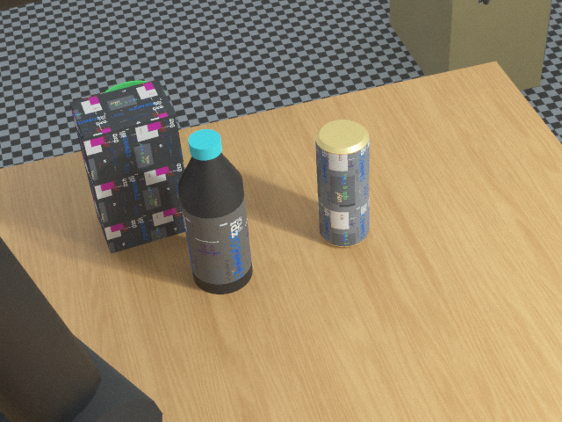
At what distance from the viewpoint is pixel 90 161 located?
101.2 cm

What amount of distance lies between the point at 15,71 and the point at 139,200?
1.761m

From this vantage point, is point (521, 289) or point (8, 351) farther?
point (521, 289)

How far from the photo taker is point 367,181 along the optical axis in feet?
3.409

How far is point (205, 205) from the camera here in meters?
0.963

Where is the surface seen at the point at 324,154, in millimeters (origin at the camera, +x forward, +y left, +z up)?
(1004, -42, 55)

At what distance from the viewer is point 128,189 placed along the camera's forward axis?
105.1 centimetres

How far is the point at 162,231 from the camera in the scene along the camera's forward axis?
1104 mm

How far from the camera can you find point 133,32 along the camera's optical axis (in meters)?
2.808

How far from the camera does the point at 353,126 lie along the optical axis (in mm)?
1019

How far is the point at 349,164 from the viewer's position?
3.297 ft

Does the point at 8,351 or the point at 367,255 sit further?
the point at 367,255

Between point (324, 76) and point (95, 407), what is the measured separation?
193.2 centimetres

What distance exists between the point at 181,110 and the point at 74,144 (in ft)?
0.900

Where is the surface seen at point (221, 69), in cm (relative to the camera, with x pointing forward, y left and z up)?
(265.3, 15.3, 36.5)

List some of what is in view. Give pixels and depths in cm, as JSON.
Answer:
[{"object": "box", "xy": [132, 163], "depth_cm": 103.2}, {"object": "bottle", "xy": [215, 217], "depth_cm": 97.4}]

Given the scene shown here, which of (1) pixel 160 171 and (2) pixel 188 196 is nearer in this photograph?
(2) pixel 188 196

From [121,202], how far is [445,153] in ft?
1.252
